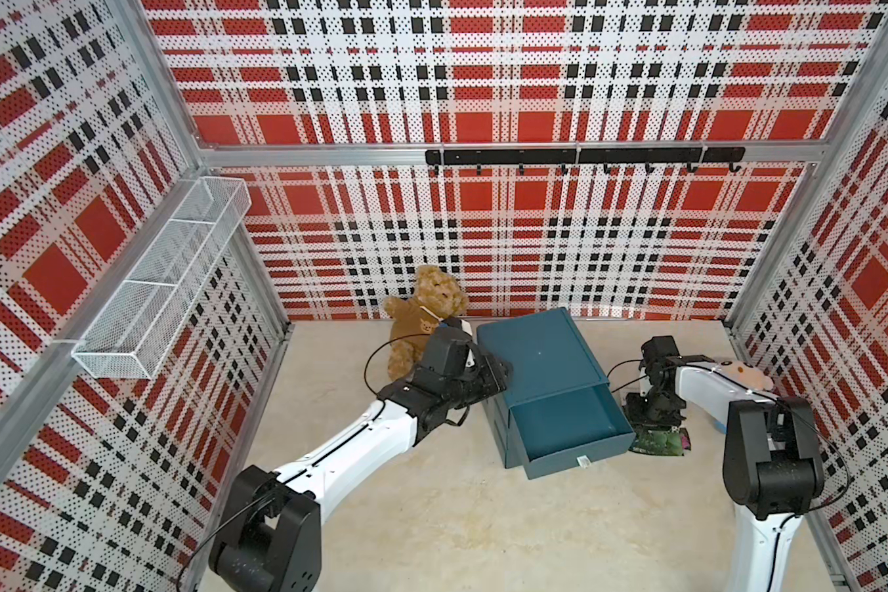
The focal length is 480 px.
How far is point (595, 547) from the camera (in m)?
0.872
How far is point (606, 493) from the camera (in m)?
0.947
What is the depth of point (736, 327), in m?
1.260
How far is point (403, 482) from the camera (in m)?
0.964
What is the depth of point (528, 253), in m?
1.146
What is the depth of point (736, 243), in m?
1.109
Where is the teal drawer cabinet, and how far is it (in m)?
(558, 405), 0.811 m
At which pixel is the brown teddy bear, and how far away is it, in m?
(438, 296), 1.117 m
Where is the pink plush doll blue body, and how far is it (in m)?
(754, 380), 1.043 m
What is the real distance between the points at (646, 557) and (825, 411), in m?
0.472
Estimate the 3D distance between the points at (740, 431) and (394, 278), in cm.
87.4
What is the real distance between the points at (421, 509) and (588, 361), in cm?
42.3
